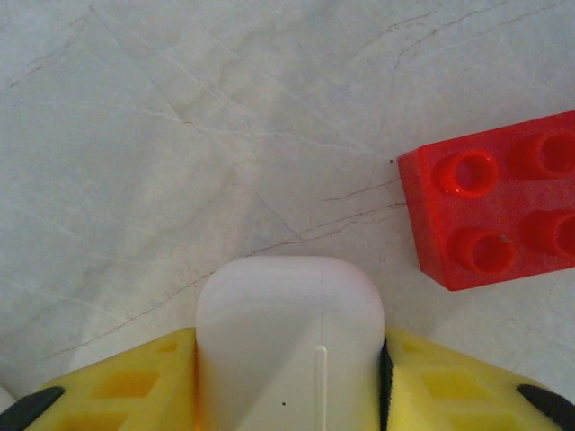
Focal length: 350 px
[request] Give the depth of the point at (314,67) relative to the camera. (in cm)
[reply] 9.2
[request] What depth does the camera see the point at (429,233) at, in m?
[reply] 0.078
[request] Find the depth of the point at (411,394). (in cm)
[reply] 6.1
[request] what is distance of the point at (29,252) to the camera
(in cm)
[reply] 10.2
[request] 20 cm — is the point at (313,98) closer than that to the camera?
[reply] Yes
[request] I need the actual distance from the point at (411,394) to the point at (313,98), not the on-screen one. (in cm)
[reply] 7.1
